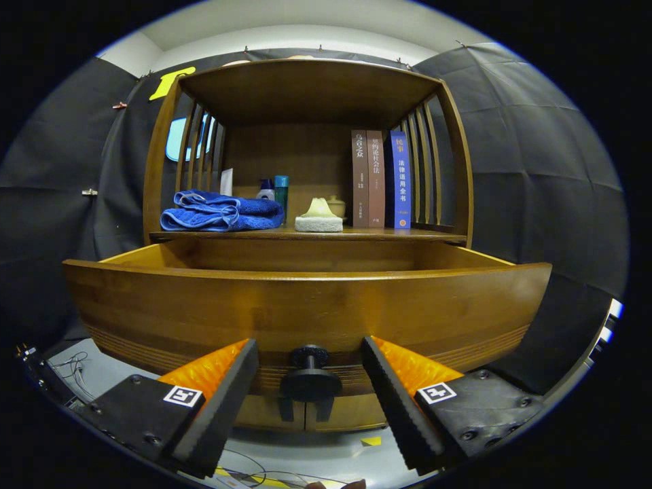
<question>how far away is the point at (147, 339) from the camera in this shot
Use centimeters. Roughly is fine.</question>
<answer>13 centimeters</answer>
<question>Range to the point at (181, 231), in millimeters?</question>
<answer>313 millimeters</answer>
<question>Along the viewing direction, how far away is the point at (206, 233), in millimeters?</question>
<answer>293 millimeters</answer>
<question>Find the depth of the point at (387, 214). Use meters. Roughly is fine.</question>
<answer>0.52 meters</answer>
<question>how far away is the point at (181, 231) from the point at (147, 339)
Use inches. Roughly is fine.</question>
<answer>9 inches</answer>
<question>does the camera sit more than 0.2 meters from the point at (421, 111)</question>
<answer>yes</answer>
